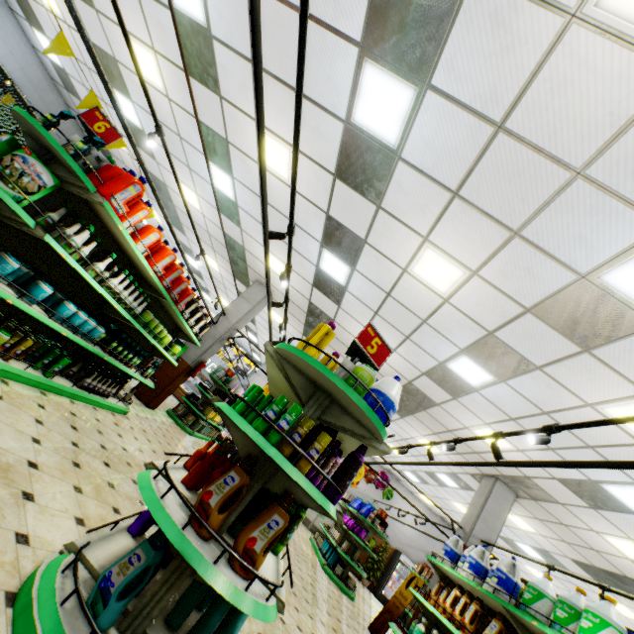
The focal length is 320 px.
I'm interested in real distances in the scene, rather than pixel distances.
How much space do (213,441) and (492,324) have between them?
4504mm

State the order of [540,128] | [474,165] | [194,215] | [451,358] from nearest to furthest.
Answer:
[540,128] < [474,165] < [451,358] < [194,215]

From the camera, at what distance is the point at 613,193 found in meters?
2.99

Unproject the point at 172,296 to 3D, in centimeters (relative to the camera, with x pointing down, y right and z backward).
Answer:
(-32, -230, -506)

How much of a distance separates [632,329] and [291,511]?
433 cm

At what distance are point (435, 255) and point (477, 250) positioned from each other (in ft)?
2.21

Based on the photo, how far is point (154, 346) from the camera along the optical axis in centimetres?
657

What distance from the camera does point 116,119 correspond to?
30.7ft

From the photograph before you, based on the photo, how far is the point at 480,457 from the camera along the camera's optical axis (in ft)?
28.8

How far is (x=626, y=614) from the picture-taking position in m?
9.62

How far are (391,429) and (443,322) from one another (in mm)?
7739

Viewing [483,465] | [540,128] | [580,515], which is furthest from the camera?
[580,515]

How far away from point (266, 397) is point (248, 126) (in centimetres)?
519

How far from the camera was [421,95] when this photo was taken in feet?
11.5

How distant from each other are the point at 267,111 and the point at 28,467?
5.47m

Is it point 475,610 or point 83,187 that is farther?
point 475,610

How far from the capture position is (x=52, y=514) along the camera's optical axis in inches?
90.8

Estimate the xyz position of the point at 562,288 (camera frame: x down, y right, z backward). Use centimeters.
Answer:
(-35, 306, -395)

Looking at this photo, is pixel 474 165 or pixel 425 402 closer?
pixel 474 165

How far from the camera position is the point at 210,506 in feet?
6.07

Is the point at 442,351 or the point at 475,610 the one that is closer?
the point at 475,610

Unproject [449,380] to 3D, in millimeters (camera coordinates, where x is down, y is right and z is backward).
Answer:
(1442, 2985, -7156)

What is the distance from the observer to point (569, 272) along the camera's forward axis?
3762 mm
